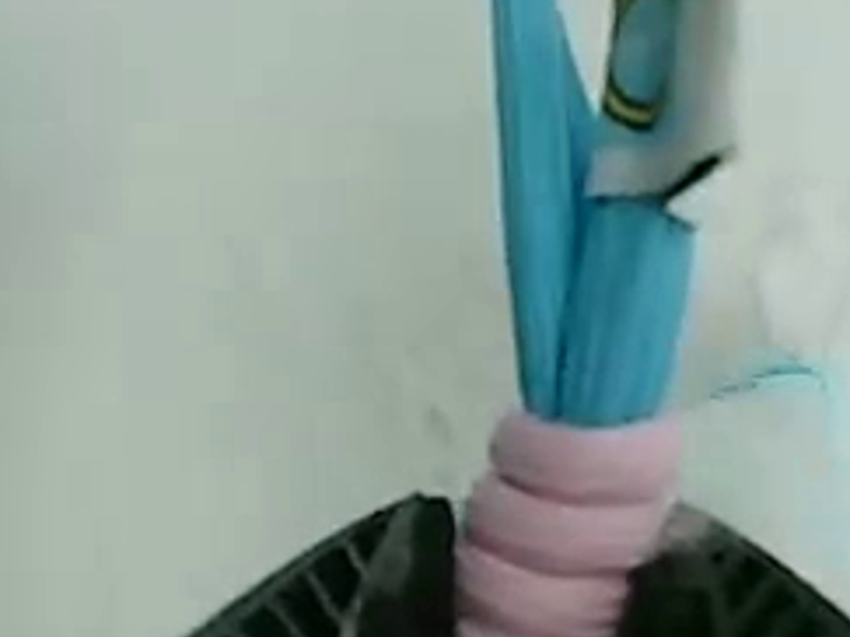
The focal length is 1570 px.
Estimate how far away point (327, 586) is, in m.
0.124
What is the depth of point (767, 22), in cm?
35.2
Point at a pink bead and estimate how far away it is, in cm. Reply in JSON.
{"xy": [543, 621], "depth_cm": 13.2}
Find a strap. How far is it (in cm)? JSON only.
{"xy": [547, 36], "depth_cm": 13.2}
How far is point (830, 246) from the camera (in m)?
0.335
